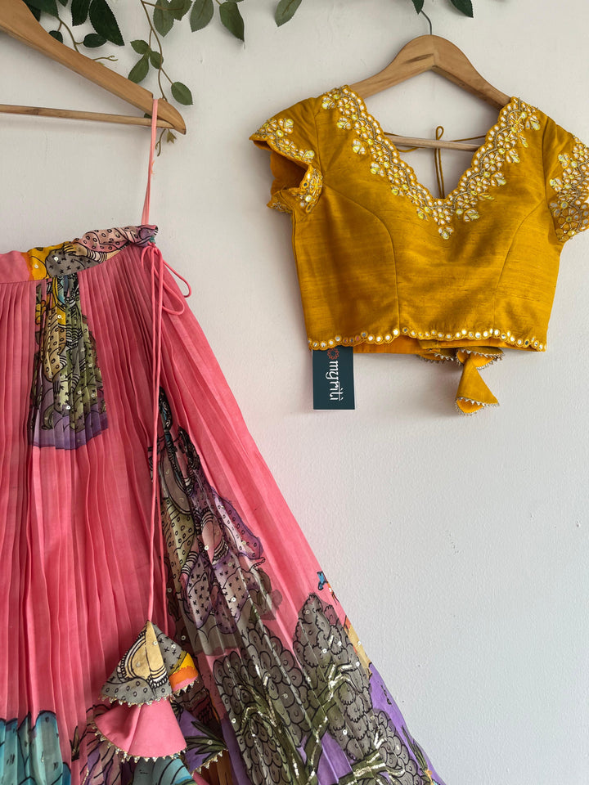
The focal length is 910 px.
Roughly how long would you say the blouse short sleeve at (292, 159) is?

0.17 metres

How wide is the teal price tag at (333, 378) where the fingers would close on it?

0.07 metres

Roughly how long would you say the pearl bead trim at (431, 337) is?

0.38 metres

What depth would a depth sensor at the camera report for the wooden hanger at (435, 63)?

1.57 metres

